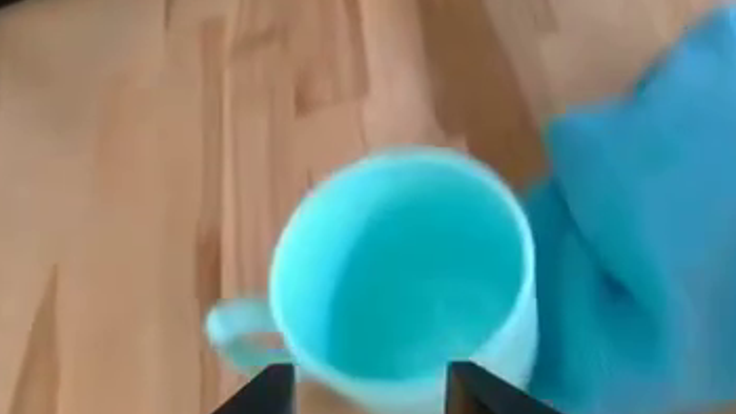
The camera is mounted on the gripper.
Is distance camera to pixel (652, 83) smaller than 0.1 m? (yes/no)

no

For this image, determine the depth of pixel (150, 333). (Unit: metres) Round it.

0.34

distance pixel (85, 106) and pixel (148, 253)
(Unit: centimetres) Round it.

14

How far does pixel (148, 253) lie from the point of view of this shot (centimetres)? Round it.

37

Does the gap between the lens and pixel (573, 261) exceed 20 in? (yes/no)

no

